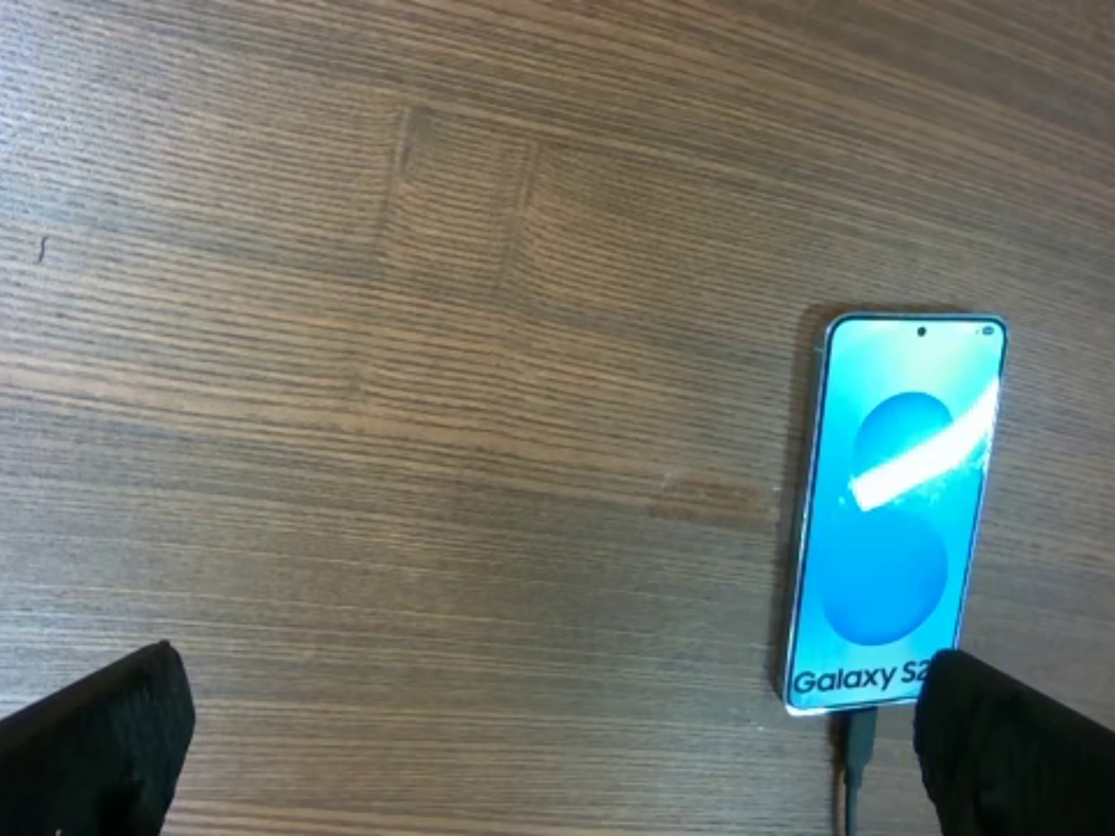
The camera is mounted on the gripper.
Along its longest axis, how long is the phone at (914, 363)?
14.5 cm
What's the depth of the phone at (914, 363) in this frame?
25.1 cm
